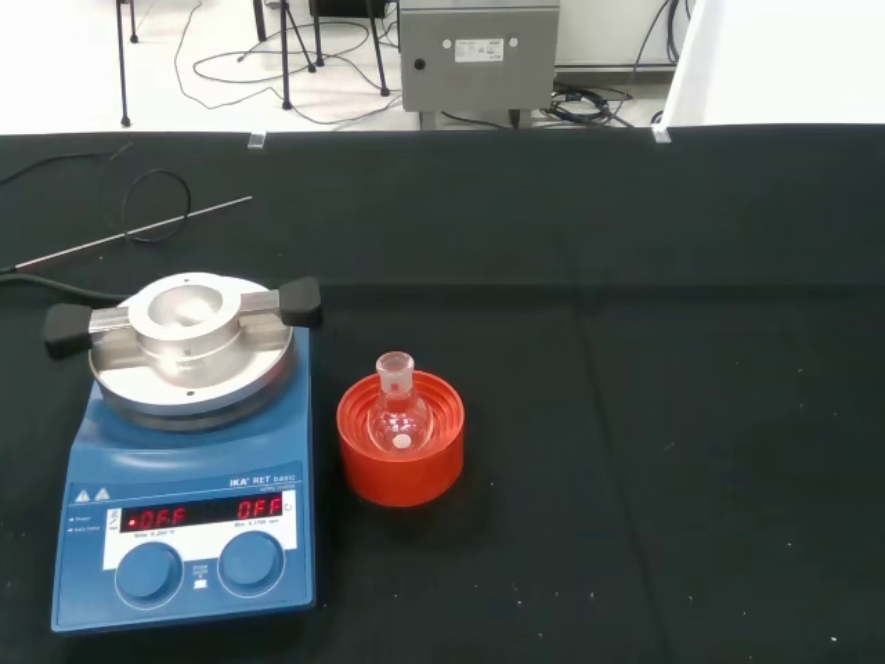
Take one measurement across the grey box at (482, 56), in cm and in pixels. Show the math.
Actual size ~ 42.0 cm
Opposite edges: (401, 56), (555, 56)
Size in pixels = 555 - 401 = 154 px
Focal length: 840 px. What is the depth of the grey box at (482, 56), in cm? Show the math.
Distance = focal length * actual size / size in pixels = 840 * 42.0 / 154 = 229.1 cm
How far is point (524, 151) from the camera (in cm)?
101.9
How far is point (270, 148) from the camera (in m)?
1.01
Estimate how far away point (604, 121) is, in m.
2.65
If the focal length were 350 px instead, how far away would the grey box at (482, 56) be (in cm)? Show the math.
Distance = focal length * actual size / size in pixels = 350 * 42.0 / 154 = 95.5 cm
